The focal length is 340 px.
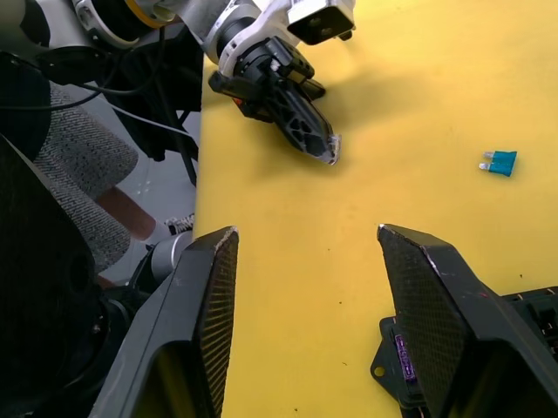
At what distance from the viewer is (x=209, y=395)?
0.211ft

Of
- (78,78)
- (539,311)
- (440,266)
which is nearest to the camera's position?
(440,266)

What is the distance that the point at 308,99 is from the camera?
0.259 m

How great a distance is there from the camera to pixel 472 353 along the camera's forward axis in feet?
0.187

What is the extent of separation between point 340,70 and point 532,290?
23.6 centimetres

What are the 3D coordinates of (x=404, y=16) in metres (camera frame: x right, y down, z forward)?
(0.123, -0.187, 0.336)

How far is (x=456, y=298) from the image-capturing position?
0.062 metres

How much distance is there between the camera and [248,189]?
0.283 meters

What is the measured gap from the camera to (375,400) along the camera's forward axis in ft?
0.565

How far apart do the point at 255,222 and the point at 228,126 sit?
0.119m

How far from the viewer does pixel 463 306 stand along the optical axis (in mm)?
61

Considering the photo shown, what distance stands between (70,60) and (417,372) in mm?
340

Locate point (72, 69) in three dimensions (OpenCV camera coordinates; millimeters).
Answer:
(-183, -121, 300)

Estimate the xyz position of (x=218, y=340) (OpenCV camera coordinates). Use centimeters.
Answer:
(-1.3, 2.8, 7.1)

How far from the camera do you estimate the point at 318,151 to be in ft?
0.828

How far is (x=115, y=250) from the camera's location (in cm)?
77.5

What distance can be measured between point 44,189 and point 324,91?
0.240 m

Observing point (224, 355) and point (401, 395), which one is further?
point (401, 395)

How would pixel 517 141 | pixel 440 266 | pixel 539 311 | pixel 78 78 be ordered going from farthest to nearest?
pixel 78 78
pixel 517 141
pixel 539 311
pixel 440 266

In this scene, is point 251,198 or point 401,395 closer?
point 401,395

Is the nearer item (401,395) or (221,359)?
(221,359)

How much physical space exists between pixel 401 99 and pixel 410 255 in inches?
9.21

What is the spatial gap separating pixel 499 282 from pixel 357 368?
0.297ft
